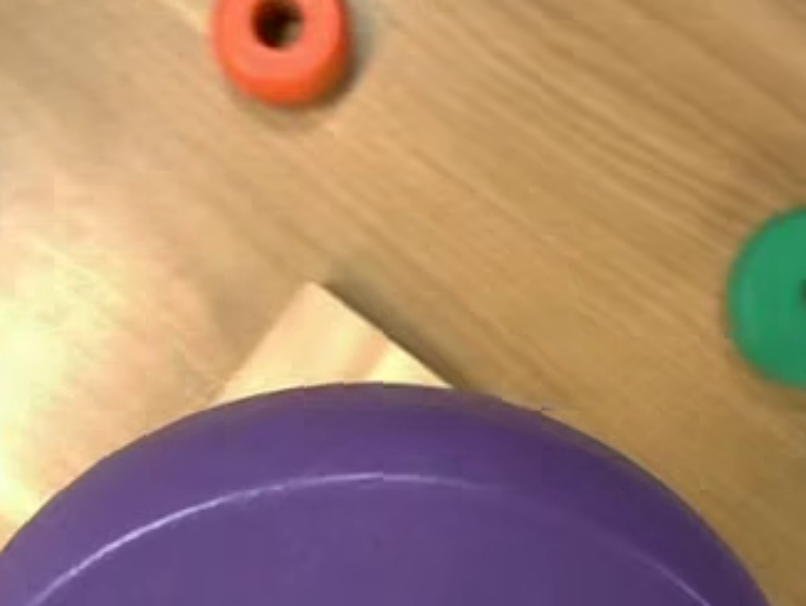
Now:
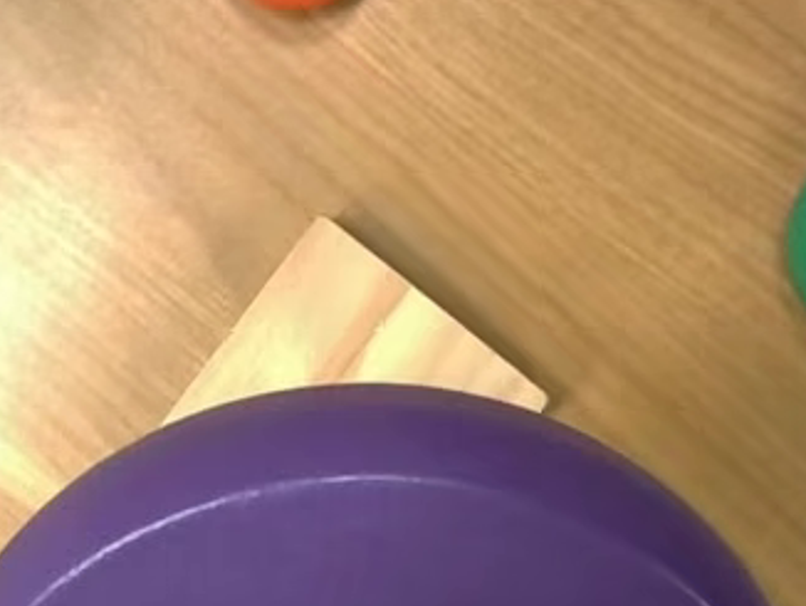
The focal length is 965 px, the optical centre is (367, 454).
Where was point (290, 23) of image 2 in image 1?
[283, 115]
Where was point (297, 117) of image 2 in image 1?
[290, 196]
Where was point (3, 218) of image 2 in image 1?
[29, 285]
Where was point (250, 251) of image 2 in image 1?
[249, 313]
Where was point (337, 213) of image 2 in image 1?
[325, 279]
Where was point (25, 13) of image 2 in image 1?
[51, 109]
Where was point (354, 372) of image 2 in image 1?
hidden
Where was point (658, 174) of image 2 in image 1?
[610, 242]
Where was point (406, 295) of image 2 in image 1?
[388, 350]
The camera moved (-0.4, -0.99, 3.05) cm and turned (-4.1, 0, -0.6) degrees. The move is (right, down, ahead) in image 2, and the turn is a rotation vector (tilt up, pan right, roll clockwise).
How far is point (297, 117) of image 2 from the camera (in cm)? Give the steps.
Match in image 1: (290, 196)
Lens distortion: small
Without the rotation = (290, 196) rotated by (4.1, 0, 0.6) degrees = (291, 120)
Parallax in x = 291 - 297 = -6 px, too small to triangulate
Depth ~ 27.8 cm
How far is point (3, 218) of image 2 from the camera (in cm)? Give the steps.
Match in image 1: (29, 285)
Lens distortion: small
Without the rotation = (29, 285) rotated by (4.1, 0, 0.6) degrees = (26, 209)
Parallax in x = 26 - 3 = 23 px
Pixels from centre = 26 - 367 = -341 px
Depth = (focal length * move right - pixels from centre * move ahead) / parallax = (965 * (-0.4) - (-341) * 3.05) / 23 = (-386 - (-1040.05)) / 23 = 654.05 / 23 = 28.4 cm
